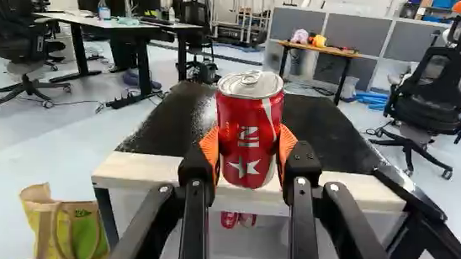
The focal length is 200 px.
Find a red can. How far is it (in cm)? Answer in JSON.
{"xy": [249, 96], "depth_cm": 15.8}
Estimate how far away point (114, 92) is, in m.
2.352
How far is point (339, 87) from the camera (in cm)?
278.2
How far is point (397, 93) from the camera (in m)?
1.712
